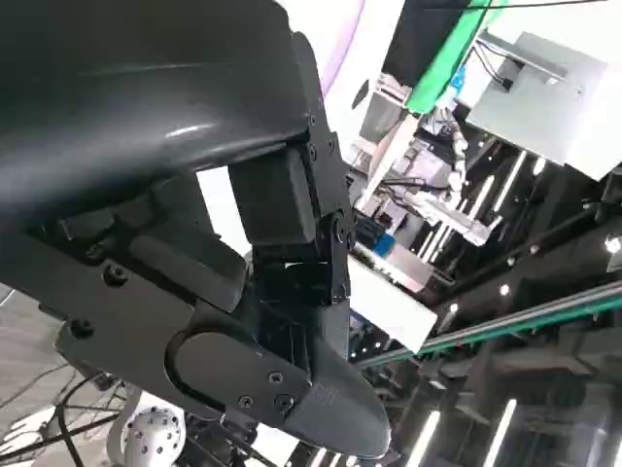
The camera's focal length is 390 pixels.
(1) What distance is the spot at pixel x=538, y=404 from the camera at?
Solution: roughly 357.6 cm
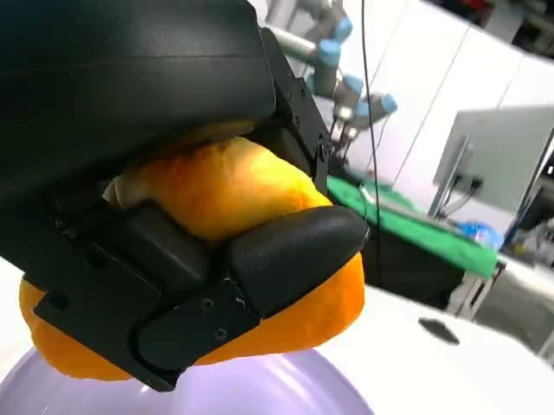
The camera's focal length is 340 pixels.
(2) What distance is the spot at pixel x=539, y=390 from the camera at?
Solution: roughly 42.7 cm
